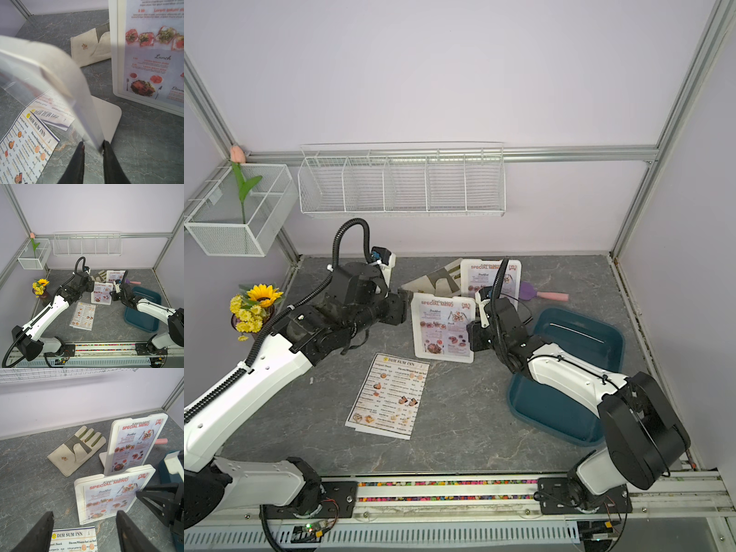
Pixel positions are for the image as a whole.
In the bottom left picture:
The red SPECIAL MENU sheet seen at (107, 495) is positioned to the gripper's right.
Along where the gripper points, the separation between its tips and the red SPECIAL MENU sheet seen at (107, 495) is 117 mm.
